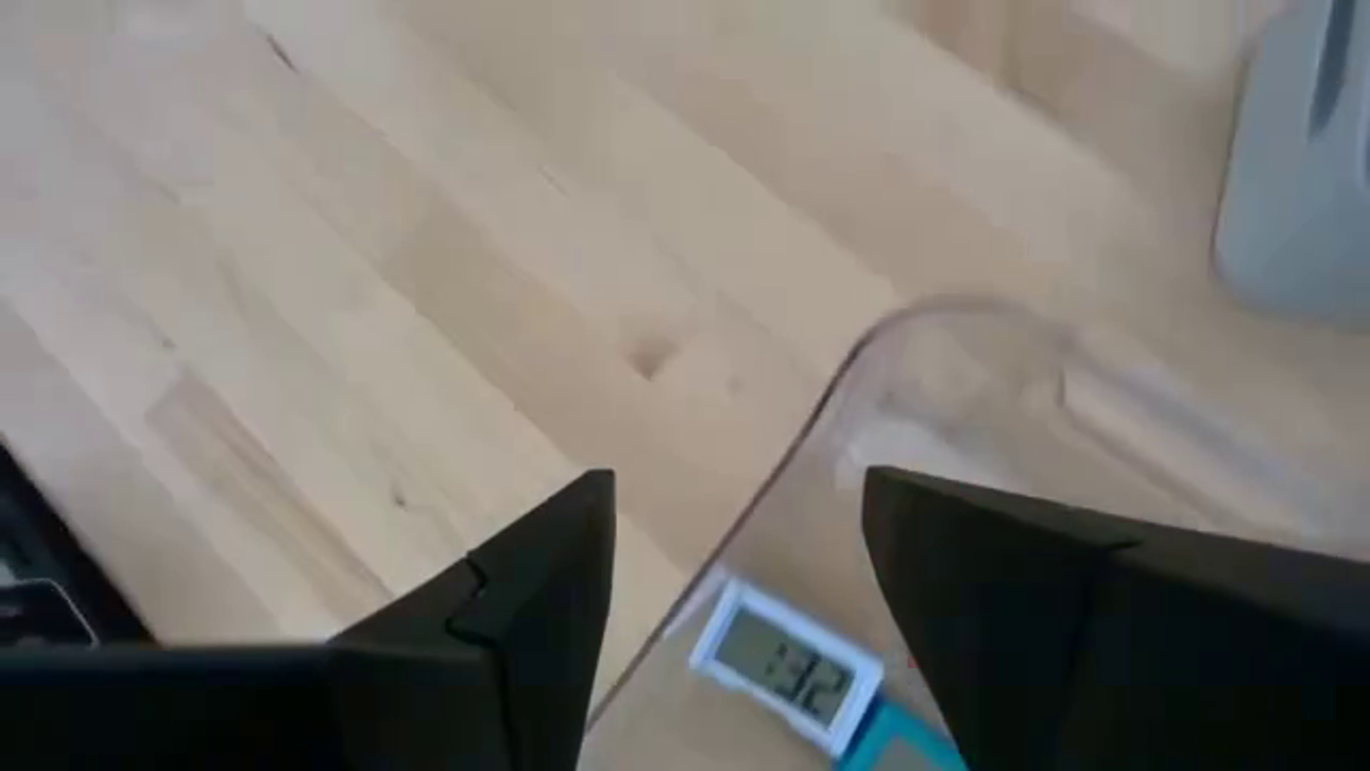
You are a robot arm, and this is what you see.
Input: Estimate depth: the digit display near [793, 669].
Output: I'd estimate 25 cm.
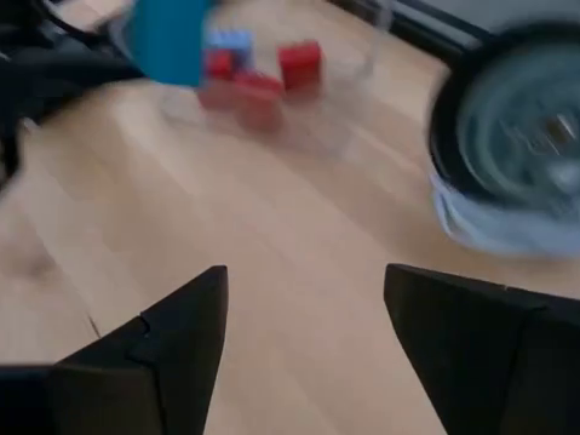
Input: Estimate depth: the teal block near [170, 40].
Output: I'd estimate 14 cm.
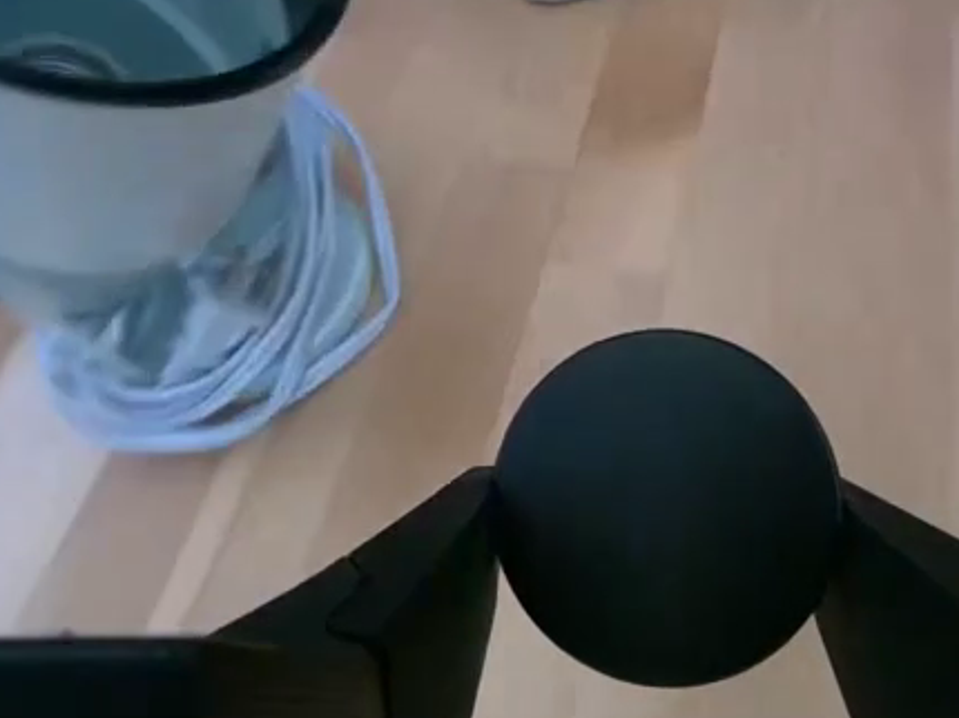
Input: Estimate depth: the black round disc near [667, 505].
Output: I'd estimate 9 cm.
